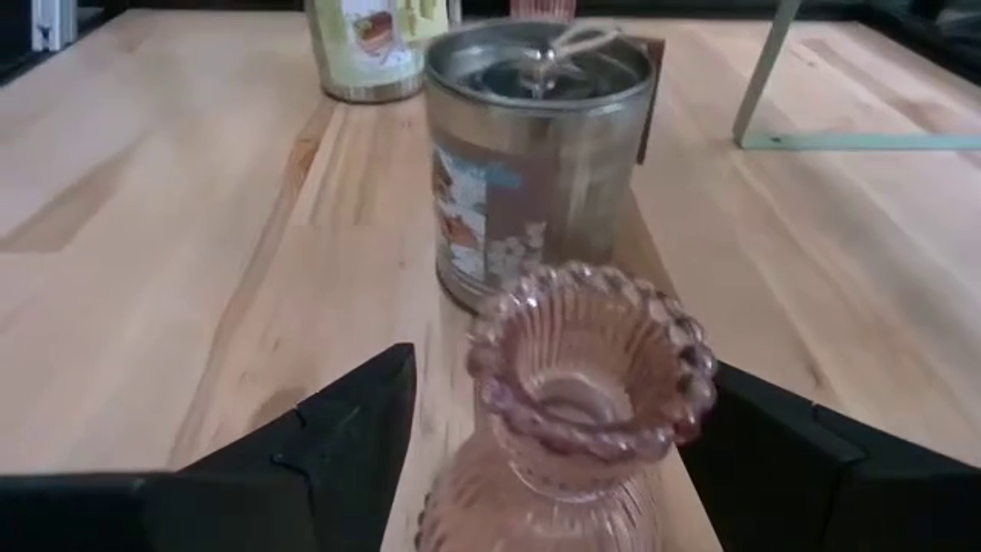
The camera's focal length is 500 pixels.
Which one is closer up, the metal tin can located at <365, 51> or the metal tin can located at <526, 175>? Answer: The metal tin can located at <526, 175>.
